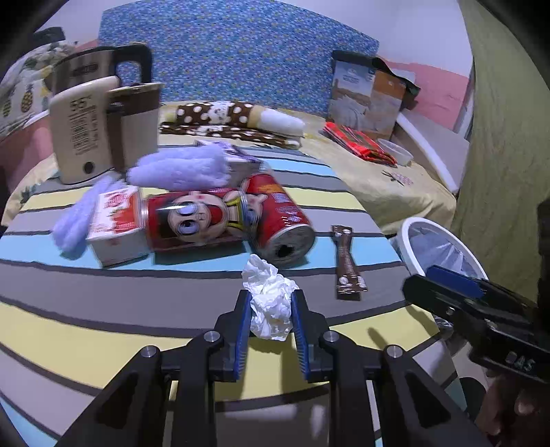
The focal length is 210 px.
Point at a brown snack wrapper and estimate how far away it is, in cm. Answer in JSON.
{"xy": [350, 283], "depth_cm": 17.7}
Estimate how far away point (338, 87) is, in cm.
107.2
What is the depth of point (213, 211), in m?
0.16
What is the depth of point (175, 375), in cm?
6.3
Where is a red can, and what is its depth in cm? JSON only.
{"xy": [281, 231], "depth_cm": 16.0}
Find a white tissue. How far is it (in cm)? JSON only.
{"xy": [270, 289], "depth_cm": 12.2}
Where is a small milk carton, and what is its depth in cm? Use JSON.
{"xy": [117, 239], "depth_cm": 13.7}
